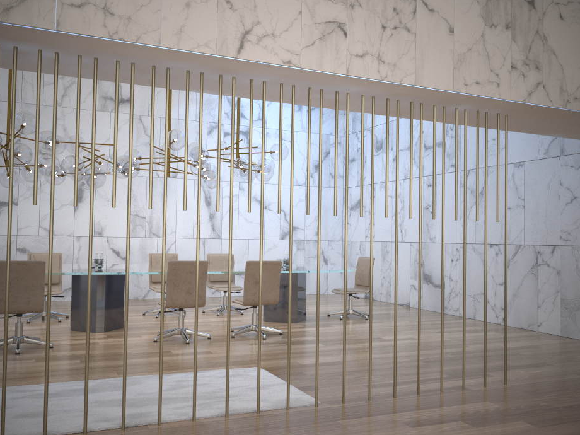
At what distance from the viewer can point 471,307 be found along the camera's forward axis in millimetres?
9355

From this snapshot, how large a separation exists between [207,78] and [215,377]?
2.60 meters

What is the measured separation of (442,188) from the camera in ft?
15.9

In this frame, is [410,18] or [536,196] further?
[536,196]

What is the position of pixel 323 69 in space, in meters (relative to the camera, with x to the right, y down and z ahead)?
(0.24, -1.08, 4.07)

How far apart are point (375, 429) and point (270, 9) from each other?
2.98m

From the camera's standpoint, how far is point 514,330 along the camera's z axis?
8.26 metres

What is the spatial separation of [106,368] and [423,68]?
396 cm

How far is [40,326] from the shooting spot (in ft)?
25.2

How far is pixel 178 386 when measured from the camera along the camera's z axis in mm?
4672

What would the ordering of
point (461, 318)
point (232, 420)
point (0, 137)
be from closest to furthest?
point (232, 420) → point (0, 137) → point (461, 318)

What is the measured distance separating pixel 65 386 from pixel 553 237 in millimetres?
6604

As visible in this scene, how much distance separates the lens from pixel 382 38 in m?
4.29

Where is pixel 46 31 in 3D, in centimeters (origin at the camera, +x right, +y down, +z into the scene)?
(-147, -112, 334)

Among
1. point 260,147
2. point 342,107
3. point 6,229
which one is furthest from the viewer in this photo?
point 260,147

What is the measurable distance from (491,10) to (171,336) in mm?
5156

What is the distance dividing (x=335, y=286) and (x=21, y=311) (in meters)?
8.22

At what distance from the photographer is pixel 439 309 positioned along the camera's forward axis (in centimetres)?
1008

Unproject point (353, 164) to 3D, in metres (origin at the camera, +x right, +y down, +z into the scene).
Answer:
(1.47, -1.23, 12.93)

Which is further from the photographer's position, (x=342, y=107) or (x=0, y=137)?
(x=0, y=137)

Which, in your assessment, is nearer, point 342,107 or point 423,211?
point 342,107

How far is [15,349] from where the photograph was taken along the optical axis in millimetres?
6128

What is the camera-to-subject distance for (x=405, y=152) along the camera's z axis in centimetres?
1117
